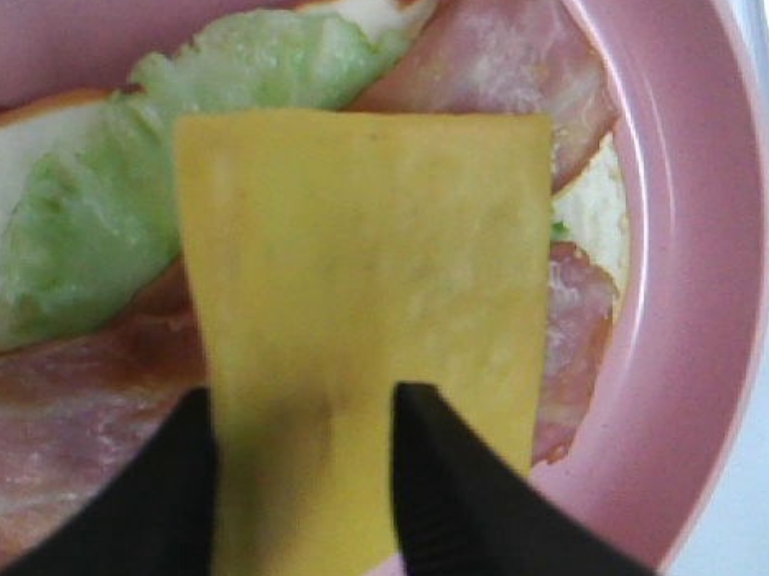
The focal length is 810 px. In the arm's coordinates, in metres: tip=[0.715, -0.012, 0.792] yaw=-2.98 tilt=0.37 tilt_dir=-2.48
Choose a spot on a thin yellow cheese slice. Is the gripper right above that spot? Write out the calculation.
Thin yellow cheese slice: pixel (366, 249)
Going straight down, the gripper lands at: (305, 443)
Error right in the picture ~ 0.011 m
Error up in the picture ~ 0.029 m
Picture right, in the arm's axes = (cos(yaw), sin(yaw)) = (cos(-2.98), sin(-2.98)) = (-0.987, -0.161)
Picture up, in the arm's axes = (-sin(yaw), cos(yaw)) = (0.161, -0.987)
Move = error right * picture right + error up * picture up = 0.011 * (-0.987, -0.161) + 0.029 * (0.161, -0.987) = (-0.006, -0.030) m
Goal = tip + move = (0.715, -0.012) + (-0.006, -0.030) = (0.709, -0.042) m
Length of the move = sqrt((-0.006)**2 + (-0.030)**2) = 0.031 m
Lined up (within 0.02 m)? 0.031 >= 0.02, so no
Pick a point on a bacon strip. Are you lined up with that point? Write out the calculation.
Bacon strip: pixel (504, 51)
Going straight down, the gripper lands at: (305, 443)
Error right in the picture ~ 0.050 m
Error up in the picture ~ 0.059 m
Picture right, in the arm's axes = (cos(yaw), sin(yaw)) = (cos(-2.98), sin(-2.98)) = (-0.987, -0.161)
Picture up, in the arm's axes = (-sin(yaw), cos(yaw)) = (0.161, -0.987)
Move = error right * picture right + error up * picture up = 0.050 * (-0.987, -0.161) + 0.059 * (0.161, -0.987) = (-0.040, -0.066) m
Goal = tip + move = (0.715, -0.012) + (-0.040, -0.066) = (0.675, -0.078) m
Length of the move = sqrt((-0.040)**2 + (-0.066)**2) = 0.077 m
Lined up (within 0.02 m)? 0.077 >= 0.02, so no
